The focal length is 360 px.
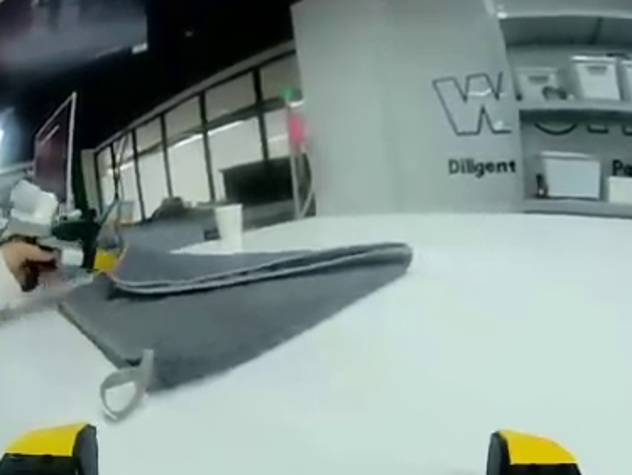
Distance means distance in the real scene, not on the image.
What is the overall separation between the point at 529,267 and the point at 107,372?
458mm

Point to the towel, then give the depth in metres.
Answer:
(230, 298), 0.336 metres

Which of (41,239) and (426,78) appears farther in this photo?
(426,78)

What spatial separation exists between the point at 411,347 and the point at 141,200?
5977 millimetres

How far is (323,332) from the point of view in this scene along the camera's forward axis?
0.906 ft

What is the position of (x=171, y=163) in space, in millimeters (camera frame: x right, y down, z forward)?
(-2095, -1134, 4897)

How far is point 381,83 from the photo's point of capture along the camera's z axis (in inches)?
103.59

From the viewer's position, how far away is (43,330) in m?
0.313

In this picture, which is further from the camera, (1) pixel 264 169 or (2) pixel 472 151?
(1) pixel 264 169

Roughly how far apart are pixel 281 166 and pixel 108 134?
3294 millimetres

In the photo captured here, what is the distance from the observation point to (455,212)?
102.48 inches

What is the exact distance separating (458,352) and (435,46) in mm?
2824

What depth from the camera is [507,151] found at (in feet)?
7.542

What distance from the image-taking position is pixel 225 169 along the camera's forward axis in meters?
4.279

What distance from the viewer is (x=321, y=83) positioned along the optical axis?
2.832m

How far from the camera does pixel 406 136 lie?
2.673m

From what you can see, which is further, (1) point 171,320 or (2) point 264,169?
(2) point 264,169

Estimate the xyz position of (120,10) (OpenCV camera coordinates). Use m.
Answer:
(-0.382, -0.485, 0.550)
